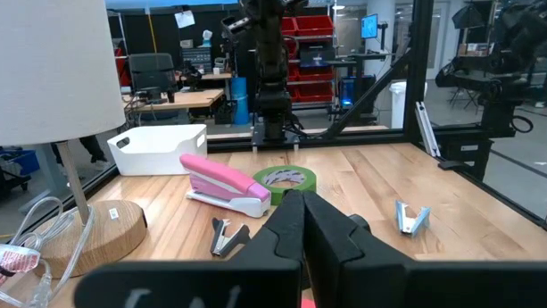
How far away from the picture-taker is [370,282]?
0.047m

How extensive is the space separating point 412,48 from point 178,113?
1761mm

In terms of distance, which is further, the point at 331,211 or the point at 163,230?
the point at 163,230

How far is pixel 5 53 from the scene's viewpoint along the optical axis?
10.60 inches

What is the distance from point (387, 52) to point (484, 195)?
14.127ft

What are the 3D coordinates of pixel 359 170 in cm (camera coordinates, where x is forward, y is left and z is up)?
(61.1, -18.2, -3.6)

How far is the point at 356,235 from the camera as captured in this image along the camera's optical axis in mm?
70

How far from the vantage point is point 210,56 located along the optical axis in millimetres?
5008

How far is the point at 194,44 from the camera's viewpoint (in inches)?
197.71

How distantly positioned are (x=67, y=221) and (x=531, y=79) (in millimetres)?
1029

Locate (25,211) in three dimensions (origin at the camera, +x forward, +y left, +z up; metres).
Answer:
(2.333, 2.004, -0.462)

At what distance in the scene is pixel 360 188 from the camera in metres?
0.530

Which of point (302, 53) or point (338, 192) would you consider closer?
point (338, 192)

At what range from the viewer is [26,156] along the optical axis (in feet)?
9.331

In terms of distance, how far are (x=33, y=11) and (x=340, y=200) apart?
18.05 inches

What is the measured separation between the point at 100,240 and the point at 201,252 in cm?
12.7

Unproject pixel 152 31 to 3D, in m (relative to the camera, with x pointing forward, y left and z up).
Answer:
(4.959, 2.080, 2.096)

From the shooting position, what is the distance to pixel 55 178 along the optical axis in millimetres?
2535

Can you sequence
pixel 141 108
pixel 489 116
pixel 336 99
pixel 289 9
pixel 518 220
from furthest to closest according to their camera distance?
pixel 336 99 → pixel 141 108 → pixel 489 116 → pixel 289 9 → pixel 518 220

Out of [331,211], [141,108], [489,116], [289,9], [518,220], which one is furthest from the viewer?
[141,108]

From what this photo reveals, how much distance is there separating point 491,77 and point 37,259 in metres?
0.973

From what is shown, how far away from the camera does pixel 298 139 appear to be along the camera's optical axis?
76.8cm

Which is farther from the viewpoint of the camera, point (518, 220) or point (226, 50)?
point (226, 50)
